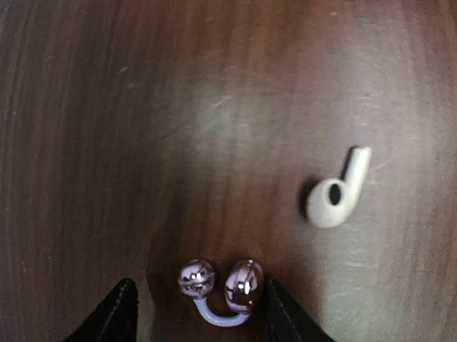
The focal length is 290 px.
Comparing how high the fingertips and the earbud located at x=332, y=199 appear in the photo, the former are lower.
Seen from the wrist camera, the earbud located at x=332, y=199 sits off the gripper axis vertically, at 3.8 centimetres up.
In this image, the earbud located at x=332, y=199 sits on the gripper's right.
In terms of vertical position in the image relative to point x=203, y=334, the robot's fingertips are further up.
